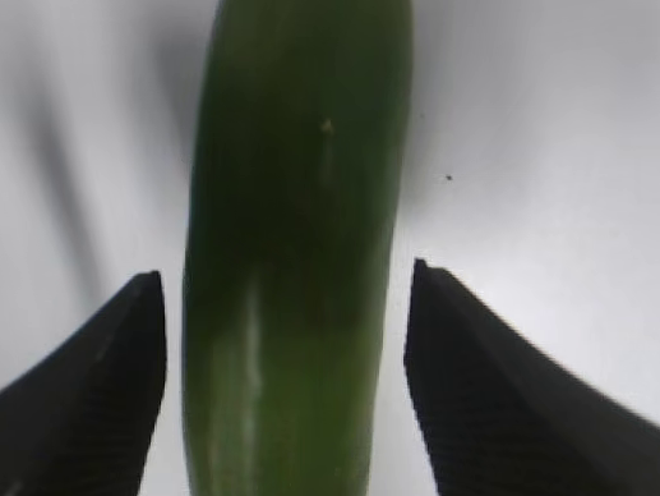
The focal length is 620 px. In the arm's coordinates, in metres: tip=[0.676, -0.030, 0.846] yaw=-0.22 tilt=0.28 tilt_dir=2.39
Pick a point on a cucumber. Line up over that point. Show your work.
Cucumber: at (296, 221)
Going straight down, the gripper lands at: (286, 315)
Offset right in the picture ~ 0.002 m
Offset up in the picture ~ 0.019 m
Picture right, in the arm's axes = (cos(yaw), sin(yaw)) = (cos(-0.22), sin(-0.22)) = (0.976, -0.218)
Picture up, in the arm's axes = (-sin(yaw), cos(yaw)) = (0.218, 0.976)
Move = offset right * picture right + offset up * picture up = 0.002 * (0.976, -0.218) + 0.019 * (0.218, 0.976) = (0.006, 0.018) m
New position = tip + move = (0.676, -0.030) + (0.006, 0.018) = (0.682, -0.012) m
Length of the move = sqrt(0.006**2 + 0.018**2) = 0.019 m
Lined up already (within 0.02 m)? 0.019 < 0.02, so yes
